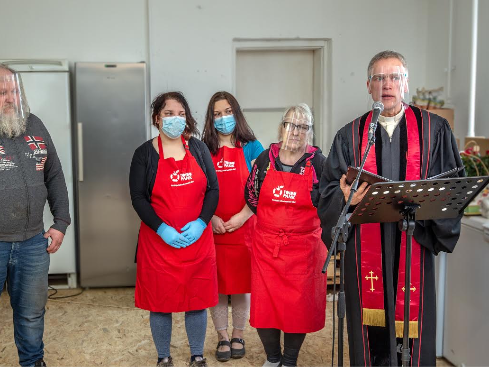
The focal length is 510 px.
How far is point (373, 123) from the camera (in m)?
1.680
